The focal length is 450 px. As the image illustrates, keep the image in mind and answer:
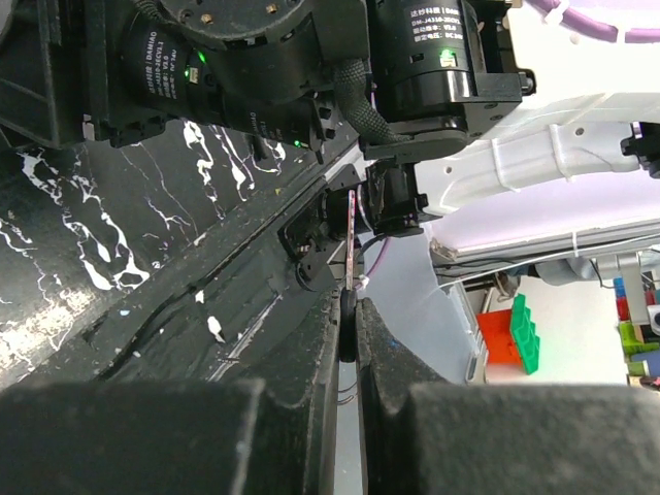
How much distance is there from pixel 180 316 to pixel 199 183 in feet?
0.397

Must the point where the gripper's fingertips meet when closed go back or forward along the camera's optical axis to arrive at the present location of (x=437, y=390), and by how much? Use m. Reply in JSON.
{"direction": "back", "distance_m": 0.116}

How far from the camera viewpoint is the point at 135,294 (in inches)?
13.57

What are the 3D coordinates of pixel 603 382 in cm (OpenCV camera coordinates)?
(161.6, 79.4, 251.8)

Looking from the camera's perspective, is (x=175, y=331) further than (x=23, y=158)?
Yes

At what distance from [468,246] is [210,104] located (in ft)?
2.197

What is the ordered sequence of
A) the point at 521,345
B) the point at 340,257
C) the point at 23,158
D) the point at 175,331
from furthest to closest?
the point at 521,345 → the point at 340,257 → the point at 175,331 → the point at 23,158

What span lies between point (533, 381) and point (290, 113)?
3.005 m

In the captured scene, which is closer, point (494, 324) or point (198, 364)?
point (198, 364)

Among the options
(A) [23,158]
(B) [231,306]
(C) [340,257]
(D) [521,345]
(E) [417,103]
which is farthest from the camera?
(D) [521,345]

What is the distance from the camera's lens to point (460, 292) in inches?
35.92

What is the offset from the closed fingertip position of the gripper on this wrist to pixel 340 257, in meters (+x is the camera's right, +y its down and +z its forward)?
(0.009, -0.006, 0.426)

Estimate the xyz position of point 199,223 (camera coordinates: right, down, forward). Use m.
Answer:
(-0.116, -0.022, 0.405)

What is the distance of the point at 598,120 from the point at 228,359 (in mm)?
340

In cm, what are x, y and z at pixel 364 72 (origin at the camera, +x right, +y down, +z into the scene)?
(1.5, -7.3, 18.6)

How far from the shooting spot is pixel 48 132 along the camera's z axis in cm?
24.1

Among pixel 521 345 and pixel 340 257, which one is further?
pixel 521 345

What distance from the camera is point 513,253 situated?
76.4 cm

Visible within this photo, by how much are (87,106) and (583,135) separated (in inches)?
14.02

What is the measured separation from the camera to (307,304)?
50.5 cm

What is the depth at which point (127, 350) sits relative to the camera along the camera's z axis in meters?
0.334

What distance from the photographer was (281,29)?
154 mm

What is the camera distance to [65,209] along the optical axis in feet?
1.026

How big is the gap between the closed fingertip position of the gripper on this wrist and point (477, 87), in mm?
119

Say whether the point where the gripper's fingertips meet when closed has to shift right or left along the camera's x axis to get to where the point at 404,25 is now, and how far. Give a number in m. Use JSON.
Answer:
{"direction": "right", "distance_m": 0.027}

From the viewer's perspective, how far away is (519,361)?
8.959ft

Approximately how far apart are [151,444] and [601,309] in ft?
11.268
